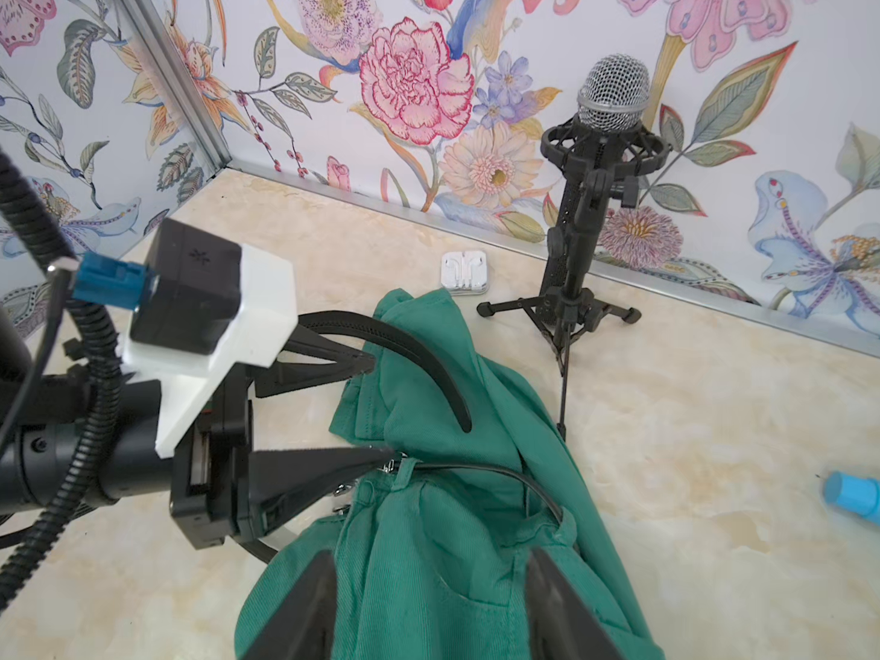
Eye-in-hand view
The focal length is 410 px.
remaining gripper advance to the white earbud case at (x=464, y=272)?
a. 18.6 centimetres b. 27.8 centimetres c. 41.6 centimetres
c
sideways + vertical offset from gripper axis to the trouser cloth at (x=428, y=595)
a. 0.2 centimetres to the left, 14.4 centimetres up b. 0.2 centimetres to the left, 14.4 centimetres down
b
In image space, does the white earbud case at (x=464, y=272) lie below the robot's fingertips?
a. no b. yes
a
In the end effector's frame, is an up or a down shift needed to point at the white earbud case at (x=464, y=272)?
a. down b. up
a
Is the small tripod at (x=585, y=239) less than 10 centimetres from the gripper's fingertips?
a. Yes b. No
b
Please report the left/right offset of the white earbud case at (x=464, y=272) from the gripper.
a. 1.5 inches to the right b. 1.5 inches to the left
a
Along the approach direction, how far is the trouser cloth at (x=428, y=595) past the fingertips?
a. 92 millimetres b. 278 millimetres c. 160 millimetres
a
